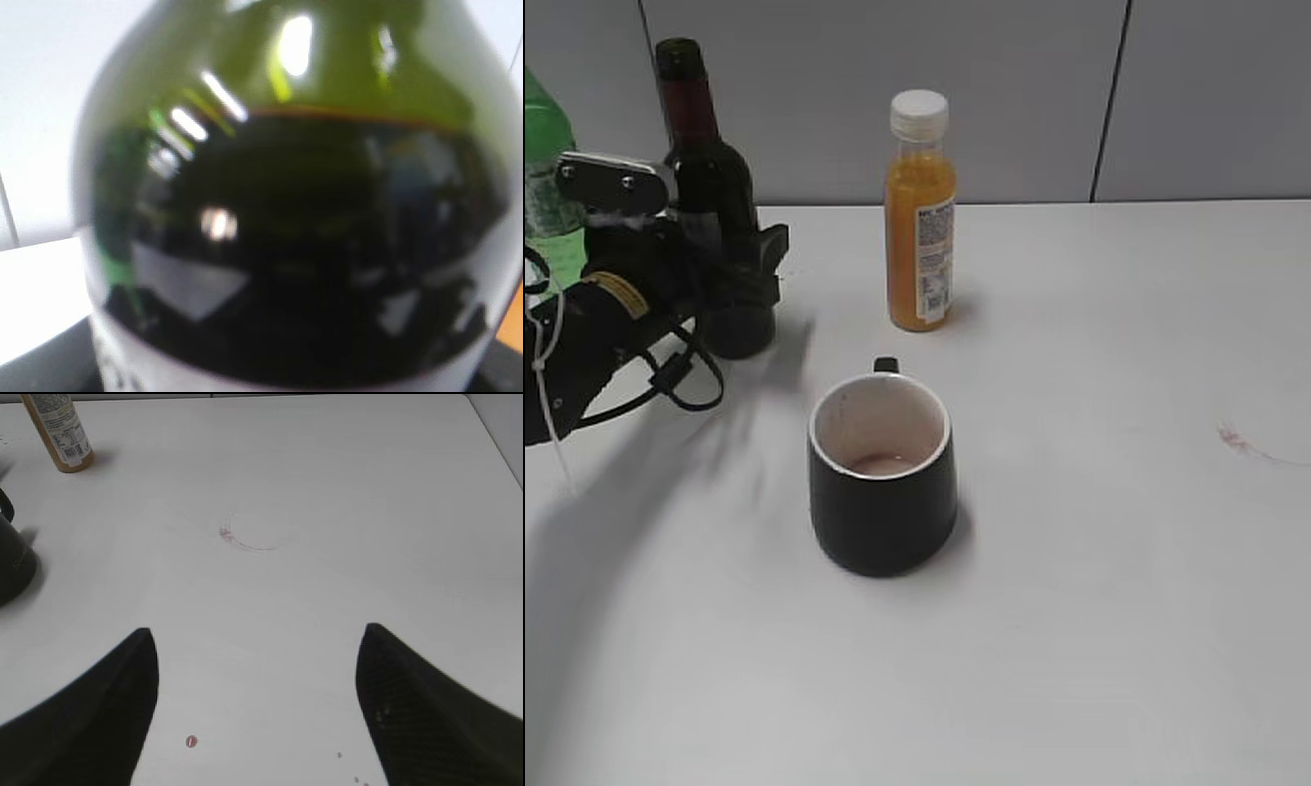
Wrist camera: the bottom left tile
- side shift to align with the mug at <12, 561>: 226 millimetres left
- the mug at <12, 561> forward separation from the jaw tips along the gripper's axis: 256 millimetres
